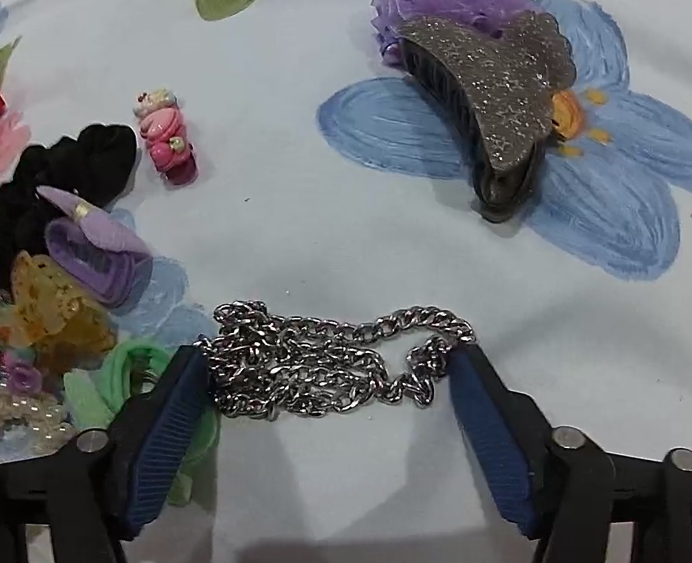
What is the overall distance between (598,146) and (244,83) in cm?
15.4

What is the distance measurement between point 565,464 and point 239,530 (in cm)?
8.1

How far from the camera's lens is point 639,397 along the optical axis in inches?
4.07

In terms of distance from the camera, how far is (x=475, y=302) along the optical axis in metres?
0.125

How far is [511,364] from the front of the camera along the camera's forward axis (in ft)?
0.379

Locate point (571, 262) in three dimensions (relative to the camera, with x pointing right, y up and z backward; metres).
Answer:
(0.070, 0.004, -0.124)

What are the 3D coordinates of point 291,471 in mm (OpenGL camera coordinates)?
(-14, -51, -109)

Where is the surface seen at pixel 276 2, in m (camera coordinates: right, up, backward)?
(-0.038, 0.156, -0.210)

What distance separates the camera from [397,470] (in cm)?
10.7

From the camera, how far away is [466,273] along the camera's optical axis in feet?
0.422

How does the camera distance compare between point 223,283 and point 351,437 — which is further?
point 223,283

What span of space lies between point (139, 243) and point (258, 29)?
139 mm

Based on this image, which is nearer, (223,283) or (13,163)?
(223,283)

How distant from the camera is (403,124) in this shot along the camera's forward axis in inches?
6.24

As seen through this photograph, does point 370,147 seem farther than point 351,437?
Yes

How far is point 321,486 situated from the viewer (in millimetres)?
106

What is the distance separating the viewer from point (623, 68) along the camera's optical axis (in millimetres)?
169

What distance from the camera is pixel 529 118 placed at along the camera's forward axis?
0.397ft

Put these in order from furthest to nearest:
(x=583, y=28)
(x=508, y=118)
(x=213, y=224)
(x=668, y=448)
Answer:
1. (x=583, y=28)
2. (x=213, y=224)
3. (x=508, y=118)
4. (x=668, y=448)

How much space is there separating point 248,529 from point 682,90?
0.262 metres

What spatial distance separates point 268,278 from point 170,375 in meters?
0.048

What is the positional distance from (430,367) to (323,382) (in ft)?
0.098

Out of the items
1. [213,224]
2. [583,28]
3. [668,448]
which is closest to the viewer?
[668,448]
